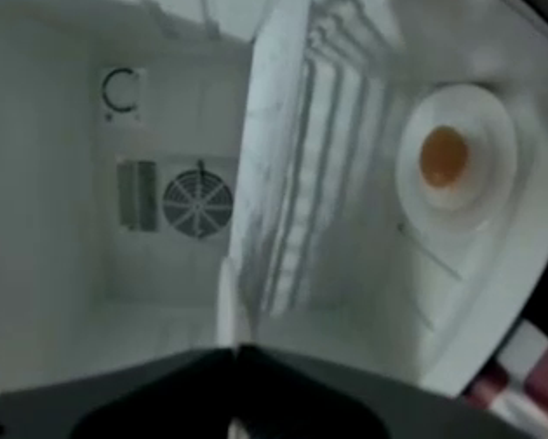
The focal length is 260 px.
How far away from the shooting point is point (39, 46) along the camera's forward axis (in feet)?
0.42

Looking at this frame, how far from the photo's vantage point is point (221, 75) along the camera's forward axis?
0.25m

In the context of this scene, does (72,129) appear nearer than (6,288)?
No

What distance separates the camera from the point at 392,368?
0.941ft

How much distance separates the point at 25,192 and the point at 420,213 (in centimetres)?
37.4

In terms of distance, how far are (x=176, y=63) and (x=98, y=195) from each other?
0.18 metres

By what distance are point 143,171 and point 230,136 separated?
10.6 cm

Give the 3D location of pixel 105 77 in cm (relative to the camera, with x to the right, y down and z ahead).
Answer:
(-17.1, -15.1, 21.8)

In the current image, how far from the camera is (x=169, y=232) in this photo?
0.989 feet

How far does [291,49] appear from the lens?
0.12 meters

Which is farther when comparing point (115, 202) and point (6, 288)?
point (115, 202)

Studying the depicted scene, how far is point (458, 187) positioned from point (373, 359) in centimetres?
23.6

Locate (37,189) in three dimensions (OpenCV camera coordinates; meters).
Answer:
(-0.195, -0.027, 0.164)

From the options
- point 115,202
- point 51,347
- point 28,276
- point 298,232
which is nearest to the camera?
point 28,276

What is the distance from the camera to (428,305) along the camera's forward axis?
0.845 ft

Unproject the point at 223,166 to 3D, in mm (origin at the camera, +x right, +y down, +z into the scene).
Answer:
(-55, -59, 282)

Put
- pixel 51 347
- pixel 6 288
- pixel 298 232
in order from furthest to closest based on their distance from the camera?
pixel 298 232 → pixel 51 347 → pixel 6 288

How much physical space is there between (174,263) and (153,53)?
0.25 m

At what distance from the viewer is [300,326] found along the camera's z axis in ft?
1.22

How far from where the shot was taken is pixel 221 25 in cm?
17.4

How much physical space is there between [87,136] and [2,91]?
0.13 metres

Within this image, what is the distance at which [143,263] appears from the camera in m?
0.31

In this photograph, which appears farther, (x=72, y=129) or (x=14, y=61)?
(x=72, y=129)
